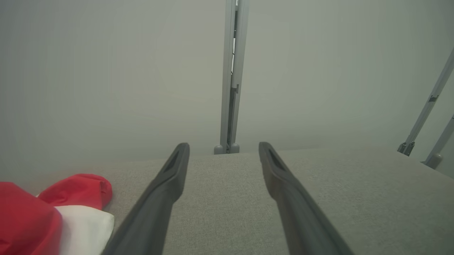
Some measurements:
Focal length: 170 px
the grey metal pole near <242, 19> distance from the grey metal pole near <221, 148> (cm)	50
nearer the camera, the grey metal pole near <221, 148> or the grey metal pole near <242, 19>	grey metal pole near <242, 19>
